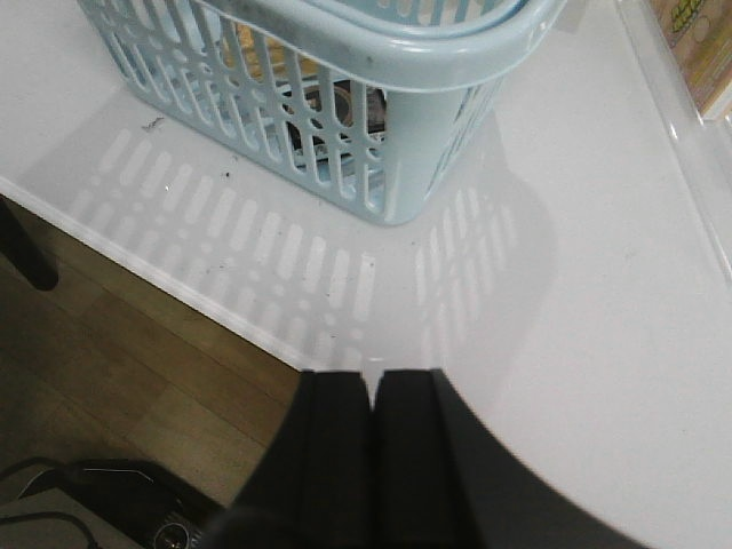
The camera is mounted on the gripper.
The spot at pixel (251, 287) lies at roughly 371mm from the camera.
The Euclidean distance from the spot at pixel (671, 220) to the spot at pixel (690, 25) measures 166mm.
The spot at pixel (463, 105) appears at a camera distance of 295mm.
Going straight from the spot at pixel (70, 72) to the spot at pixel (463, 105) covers 333mm.
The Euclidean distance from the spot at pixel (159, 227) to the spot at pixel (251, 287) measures 80mm.
